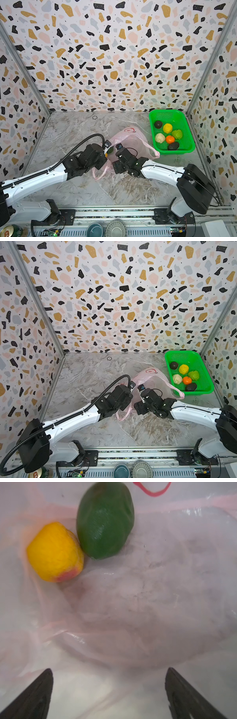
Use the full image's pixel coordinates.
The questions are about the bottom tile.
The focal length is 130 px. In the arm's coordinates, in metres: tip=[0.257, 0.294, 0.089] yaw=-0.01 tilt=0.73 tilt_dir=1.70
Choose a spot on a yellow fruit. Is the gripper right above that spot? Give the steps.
Yellow fruit: at (55, 551)
Spot straight below the gripper: (115, 659)
Error right in the picture: about -0.058 m
Error up in the picture: about 0.104 m
Picture right, in the arm's axes = (cos(yaw), sin(yaw)) = (cos(-0.01), sin(-0.01)) = (1.000, -0.010)
Picture up, in the arm's axes = (-sin(yaw), cos(yaw)) = (0.010, 1.000)
Move = error right * picture right + error up * picture up = -0.058 * (1.000, -0.010) + 0.104 * (0.010, 1.000) = (-0.057, 0.105) m
Target = tip + move = (0.257, 0.294) + (-0.057, 0.105) = (0.200, 0.399) m
Distance to move = sqrt((-0.057)^2 + 0.105^2) = 0.119 m
Lined up (within 0.02 m)? 0.119 >= 0.02, so no
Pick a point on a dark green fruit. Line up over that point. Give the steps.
Dark green fruit: at (104, 519)
Spot straight below the gripper: (115, 659)
Error right in the picture: about -0.005 m
Error up in the picture: about 0.136 m
Picture right, in the arm's axes = (cos(yaw), sin(yaw)) = (cos(-0.01), sin(-0.01)) = (1.000, -0.010)
Picture up, in the arm's axes = (-sin(yaw), cos(yaw)) = (0.010, 1.000)
Move = error right * picture right + error up * picture up = -0.005 * (1.000, -0.010) + 0.136 * (0.010, 1.000) = (-0.004, 0.136) m
Target = tip + move = (0.257, 0.294) + (-0.004, 0.136) = (0.253, 0.430) m
Distance to move = sqrt((-0.004)^2 + 0.136^2) = 0.136 m
Lined up before moving (within 0.02 m)? 0.136 >= 0.02, so no
